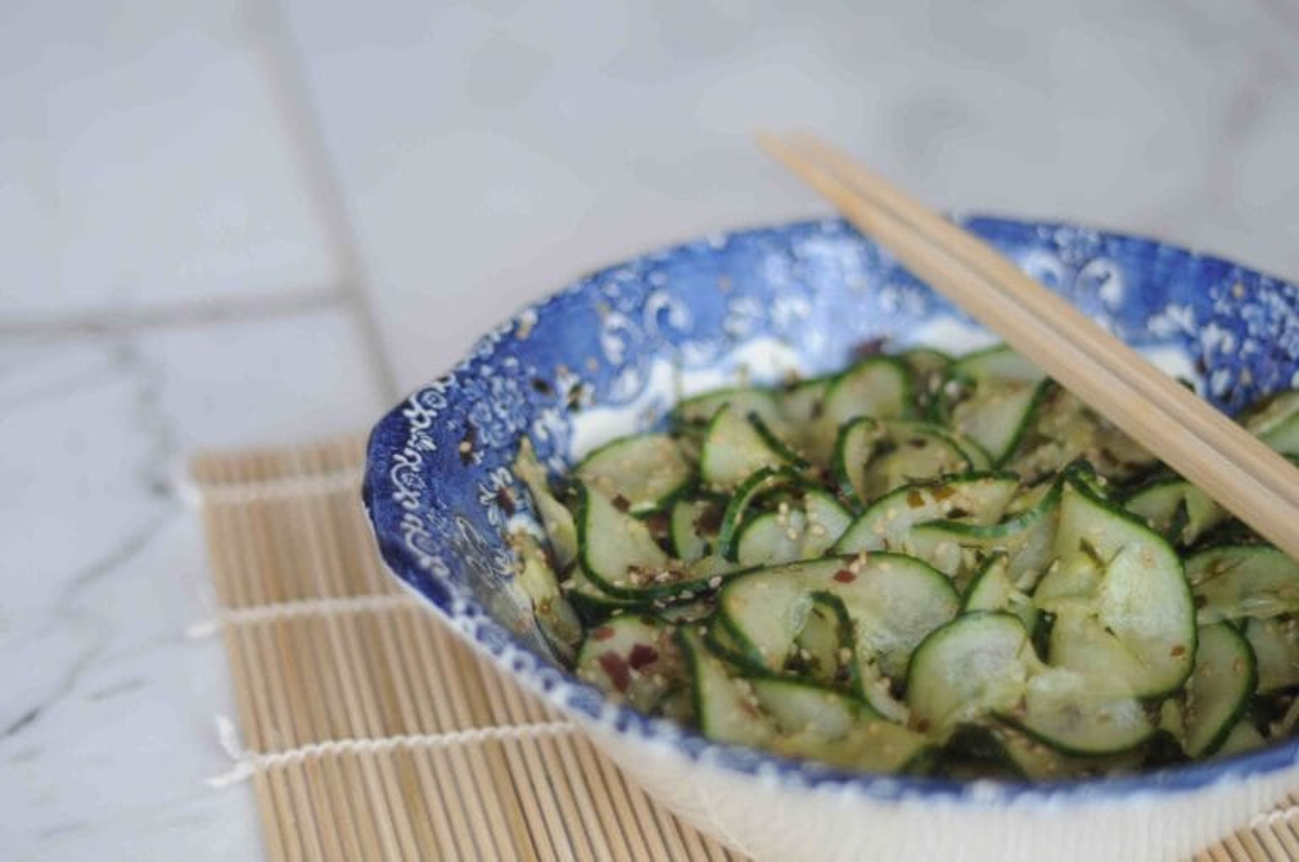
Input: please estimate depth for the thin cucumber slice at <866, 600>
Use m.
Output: 0.400m.
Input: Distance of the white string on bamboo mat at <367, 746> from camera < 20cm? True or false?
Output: False.
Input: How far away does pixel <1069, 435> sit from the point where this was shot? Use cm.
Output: 45.6cm.
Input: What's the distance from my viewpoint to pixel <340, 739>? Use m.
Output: 0.448m.
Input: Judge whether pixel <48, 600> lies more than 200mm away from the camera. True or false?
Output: True.
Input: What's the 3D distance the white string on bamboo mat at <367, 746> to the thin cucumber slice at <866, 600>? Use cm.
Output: 10.3cm.
